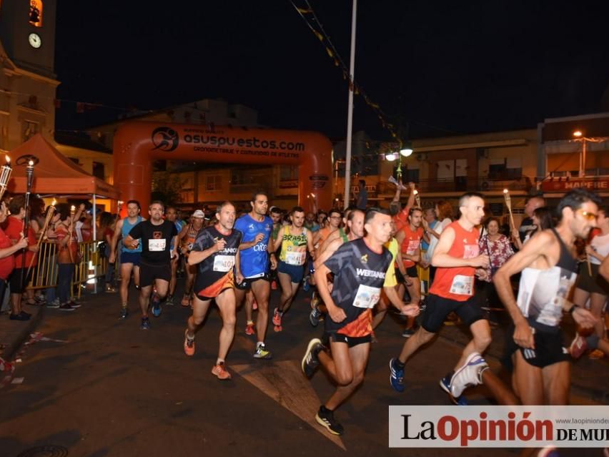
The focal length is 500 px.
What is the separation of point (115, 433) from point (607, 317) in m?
6.42

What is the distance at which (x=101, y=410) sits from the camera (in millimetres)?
4825

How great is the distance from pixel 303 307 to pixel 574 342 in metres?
7.23

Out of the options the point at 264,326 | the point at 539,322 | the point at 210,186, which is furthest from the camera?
the point at 210,186

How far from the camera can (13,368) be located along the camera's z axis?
6.12 meters

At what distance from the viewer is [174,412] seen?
4.80 metres

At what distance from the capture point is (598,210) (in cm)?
372

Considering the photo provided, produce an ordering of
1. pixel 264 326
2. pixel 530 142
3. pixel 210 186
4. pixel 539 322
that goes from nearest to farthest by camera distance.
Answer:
pixel 539 322 → pixel 264 326 → pixel 530 142 → pixel 210 186

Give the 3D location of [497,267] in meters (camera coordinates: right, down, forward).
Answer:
(3.19, 0.64, 8.21)

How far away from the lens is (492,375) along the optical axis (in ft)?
12.7

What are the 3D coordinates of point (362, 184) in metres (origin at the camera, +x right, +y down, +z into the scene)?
(1.34, -1.02, 11.50)

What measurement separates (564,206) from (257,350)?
434 centimetres

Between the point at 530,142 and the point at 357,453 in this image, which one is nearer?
the point at 357,453

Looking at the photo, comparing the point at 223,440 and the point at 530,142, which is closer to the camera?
the point at 223,440

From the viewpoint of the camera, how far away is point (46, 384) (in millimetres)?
5591

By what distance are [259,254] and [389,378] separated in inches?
97.7

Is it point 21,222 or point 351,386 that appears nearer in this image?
point 351,386

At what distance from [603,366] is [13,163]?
13.4 metres

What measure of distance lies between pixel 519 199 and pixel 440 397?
32.0 metres

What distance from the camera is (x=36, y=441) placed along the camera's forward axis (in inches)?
164

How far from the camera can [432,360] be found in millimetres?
6715

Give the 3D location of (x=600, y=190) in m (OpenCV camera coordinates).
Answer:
(17.54, -2.25, 29.36)

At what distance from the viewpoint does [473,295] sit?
5269mm
